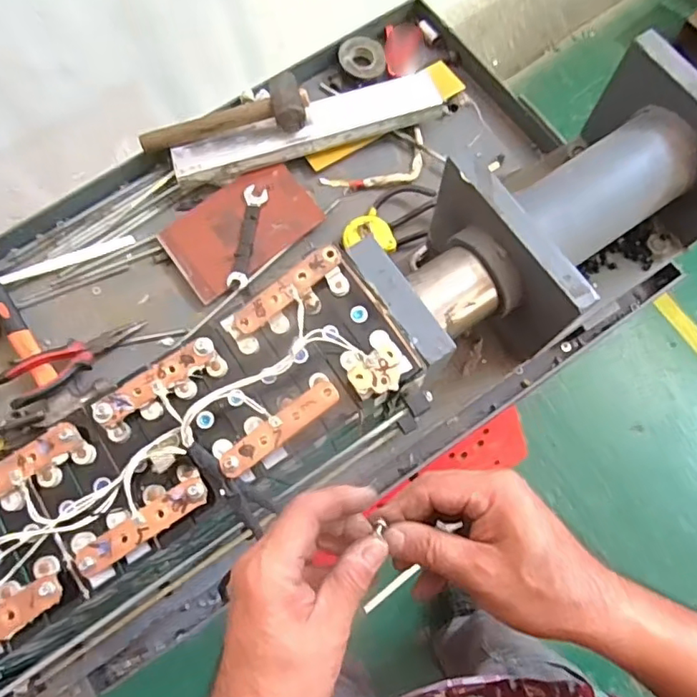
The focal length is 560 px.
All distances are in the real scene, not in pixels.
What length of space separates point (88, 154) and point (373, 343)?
1228 millimetres

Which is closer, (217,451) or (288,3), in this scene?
(217,451)

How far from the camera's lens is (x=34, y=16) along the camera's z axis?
3.384ft

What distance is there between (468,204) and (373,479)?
0.37 meters

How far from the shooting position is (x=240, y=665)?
294mm

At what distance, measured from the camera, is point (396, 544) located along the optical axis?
0.34 m

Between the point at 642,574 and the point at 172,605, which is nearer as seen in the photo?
the point at 172,605

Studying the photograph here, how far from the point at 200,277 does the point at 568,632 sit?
64.3 centimetres

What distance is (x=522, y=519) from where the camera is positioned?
0.32 meters

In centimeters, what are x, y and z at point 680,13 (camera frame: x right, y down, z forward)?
(104.1, -104.8, 175.8)

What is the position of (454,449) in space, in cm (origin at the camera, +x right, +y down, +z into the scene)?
(24.2, 23.0, 127.5)

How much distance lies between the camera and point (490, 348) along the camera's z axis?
687mm

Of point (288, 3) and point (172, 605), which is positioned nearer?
point (172, 605)

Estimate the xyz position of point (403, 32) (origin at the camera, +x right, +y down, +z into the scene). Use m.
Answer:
(0.091, -0.525, 0.933)

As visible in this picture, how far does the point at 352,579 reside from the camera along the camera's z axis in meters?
0.33

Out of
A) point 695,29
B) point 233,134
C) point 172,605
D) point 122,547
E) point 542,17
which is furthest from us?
point 542,17

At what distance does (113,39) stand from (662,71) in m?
1.06

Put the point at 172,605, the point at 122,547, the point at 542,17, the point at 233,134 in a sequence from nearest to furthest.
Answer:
the point at 122,547, the point at 172,605, the point at 233,134, the point at 542,17

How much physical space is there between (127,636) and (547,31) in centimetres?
191.1

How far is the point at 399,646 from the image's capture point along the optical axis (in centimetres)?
144.8

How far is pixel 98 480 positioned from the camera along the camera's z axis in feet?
1.46

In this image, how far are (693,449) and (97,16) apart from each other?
1681 mm

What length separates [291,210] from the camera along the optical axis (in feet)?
2.68
